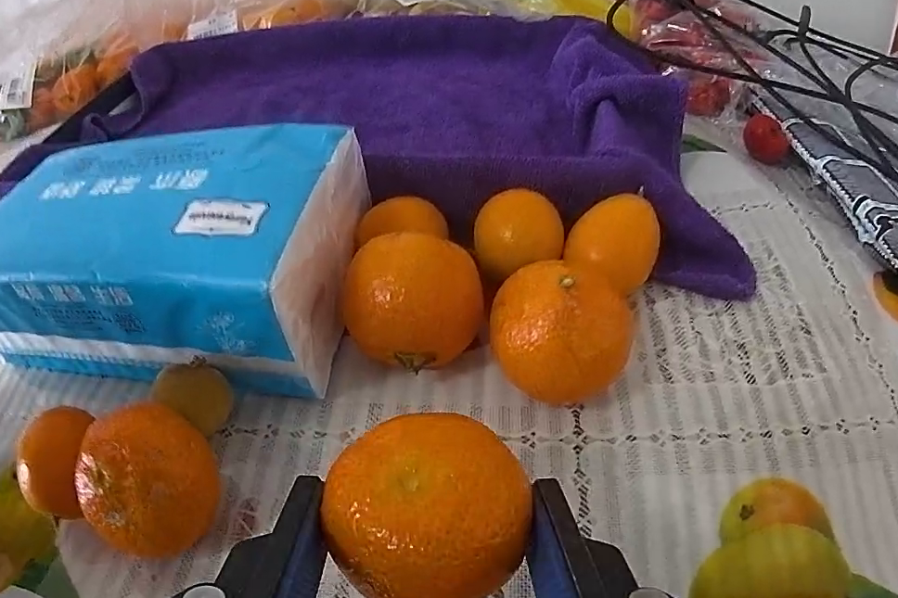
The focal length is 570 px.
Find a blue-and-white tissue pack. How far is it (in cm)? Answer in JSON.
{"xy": [129, 259], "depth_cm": 14.8}
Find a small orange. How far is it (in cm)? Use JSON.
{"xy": [428, 510], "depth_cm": 9.7}
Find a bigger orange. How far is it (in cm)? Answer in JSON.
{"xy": [145, 468], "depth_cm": 13.0}
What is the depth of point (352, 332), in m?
0.175
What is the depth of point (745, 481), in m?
0.148
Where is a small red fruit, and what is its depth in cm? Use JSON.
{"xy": [768, 146], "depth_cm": 25.7}
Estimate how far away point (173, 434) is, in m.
0.137
